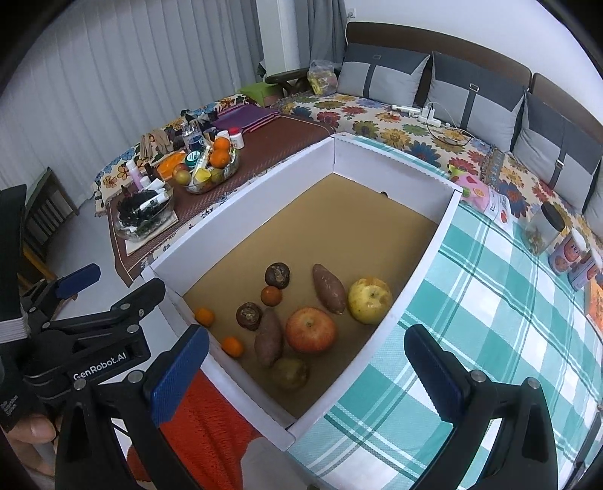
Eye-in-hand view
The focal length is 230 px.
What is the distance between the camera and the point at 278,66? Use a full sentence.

Looking through the camera, the point at 278,66 is about 1305 millimeters away.

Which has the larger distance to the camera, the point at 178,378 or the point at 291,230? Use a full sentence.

Comparing how far the point at 178,378 and the point at 291,230 are from the camera, the farther is the point at 291,230.

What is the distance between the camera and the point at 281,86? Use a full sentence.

From the viewpoint of this photo, the point at 281,86 is 1222 millimeters away.

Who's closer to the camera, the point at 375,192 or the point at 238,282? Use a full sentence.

Of the point at 375,192 and the point at 238,282, the camera is closer to the point at 238,282.

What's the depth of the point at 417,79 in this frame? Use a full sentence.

The z-distance from the camera to the point at 417,79 is 942 millimeters.

